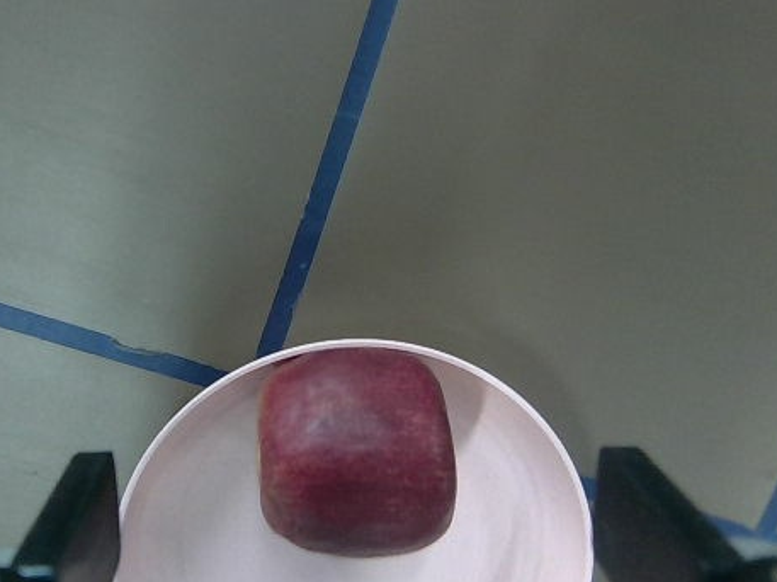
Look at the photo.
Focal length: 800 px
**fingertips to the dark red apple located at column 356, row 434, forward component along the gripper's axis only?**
Roughly 100 millimeters.

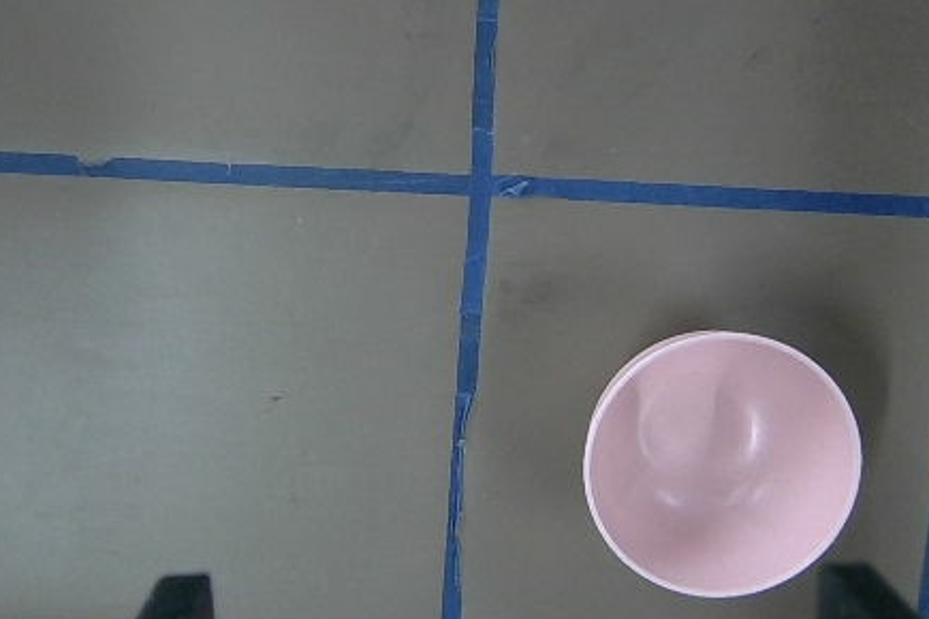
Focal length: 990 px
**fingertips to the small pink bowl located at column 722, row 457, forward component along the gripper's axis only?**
Roughly 313 millimeters.

